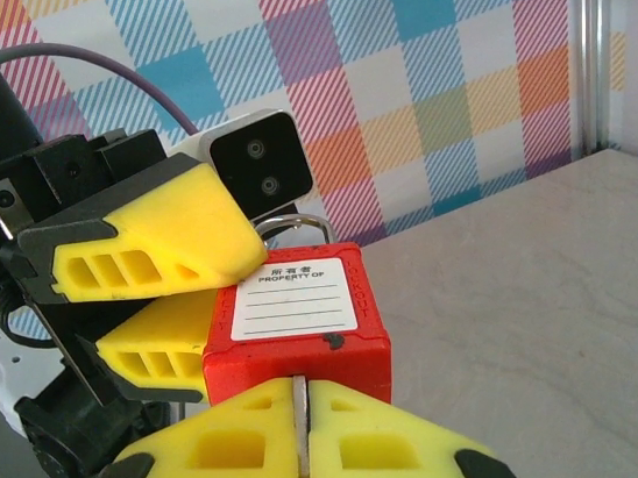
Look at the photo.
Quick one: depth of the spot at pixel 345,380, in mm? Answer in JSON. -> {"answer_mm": 93}
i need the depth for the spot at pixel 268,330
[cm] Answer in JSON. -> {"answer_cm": 9.7}
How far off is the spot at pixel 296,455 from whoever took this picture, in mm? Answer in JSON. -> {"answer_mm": 64}
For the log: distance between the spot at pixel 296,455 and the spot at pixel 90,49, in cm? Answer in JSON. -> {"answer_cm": 61.2}
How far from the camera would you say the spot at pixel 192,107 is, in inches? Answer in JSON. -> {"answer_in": 23.7}
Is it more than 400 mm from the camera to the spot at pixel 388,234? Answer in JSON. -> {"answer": true}
